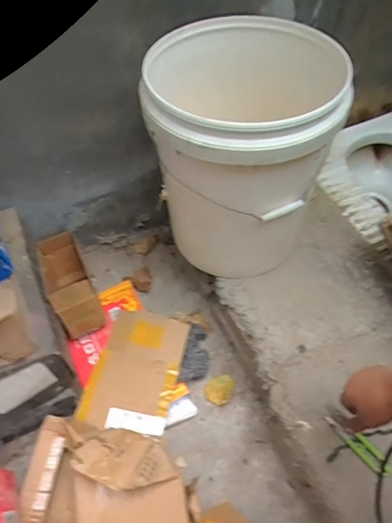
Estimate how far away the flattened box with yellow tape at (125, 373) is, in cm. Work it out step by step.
Edges: (149, 312), (117, 426)
Physical size ≈ 22.7 cm
Size in pixels = √((149 - 117)² + (426 - 312)²) = 118 px
Focal length ≈ 410 px
Distance from the camera = focal length × physical size / size in pixels = 410 × 22.7 / 118 = 78.9 cm
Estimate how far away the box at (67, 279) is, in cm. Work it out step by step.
Edges: (47, 238), (88, 334)
Physical size ≈ 22.4 cm
Size in pixels = √((88 - 47)² + (334 - 238)²) = 104 px
Distance from the camera = focal length × physical size / size in pixels = 410 × 22.4 / 104 = 88.3 cm
